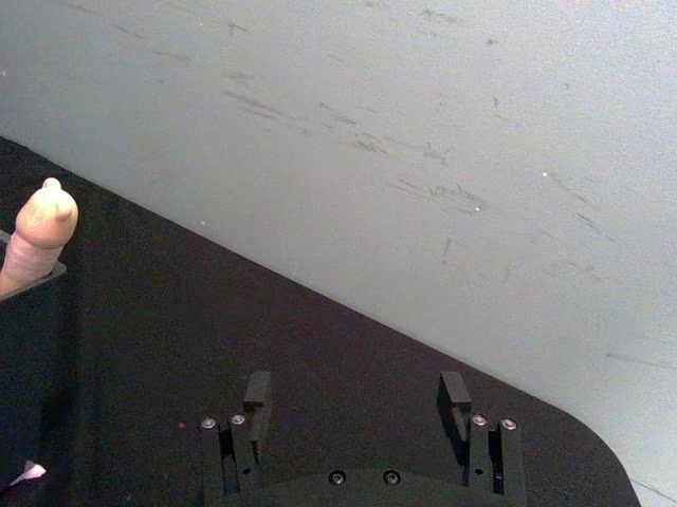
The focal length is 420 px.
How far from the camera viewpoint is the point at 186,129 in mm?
443

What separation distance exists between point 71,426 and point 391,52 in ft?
1.236

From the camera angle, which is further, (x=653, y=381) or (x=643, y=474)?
(x=643, y=474)

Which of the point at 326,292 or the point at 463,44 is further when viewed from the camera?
the point at 326,292

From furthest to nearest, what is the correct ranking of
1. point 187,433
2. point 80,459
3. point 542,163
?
1. point 542,163
2. point 187,433
3. point 80,459

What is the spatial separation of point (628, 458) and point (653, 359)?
12.5 cm

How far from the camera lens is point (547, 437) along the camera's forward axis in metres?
0.395

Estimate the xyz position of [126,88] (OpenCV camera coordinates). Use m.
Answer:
(-0.226, -0.179, 0.446)

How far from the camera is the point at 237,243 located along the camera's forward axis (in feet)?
1.558

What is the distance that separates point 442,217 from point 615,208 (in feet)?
0.478

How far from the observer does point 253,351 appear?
1.170ft

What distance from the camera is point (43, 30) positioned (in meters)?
0.449

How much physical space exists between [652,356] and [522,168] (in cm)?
22.4

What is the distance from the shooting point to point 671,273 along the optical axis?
14.34 inches

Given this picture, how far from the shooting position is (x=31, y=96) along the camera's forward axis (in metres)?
0.485

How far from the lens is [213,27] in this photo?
0.397 m

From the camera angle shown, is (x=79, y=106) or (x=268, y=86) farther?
(x=79, y=106)

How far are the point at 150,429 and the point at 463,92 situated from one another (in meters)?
0.361

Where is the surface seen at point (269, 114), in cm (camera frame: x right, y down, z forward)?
(-6.6, -13.8, 41.2)

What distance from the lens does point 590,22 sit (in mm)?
315

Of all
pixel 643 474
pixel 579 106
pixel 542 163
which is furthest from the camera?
pixel 643 474

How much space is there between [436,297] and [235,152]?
259 mm

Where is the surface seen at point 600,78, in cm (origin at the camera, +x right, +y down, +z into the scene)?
(20.9, -13.9, 32.6)
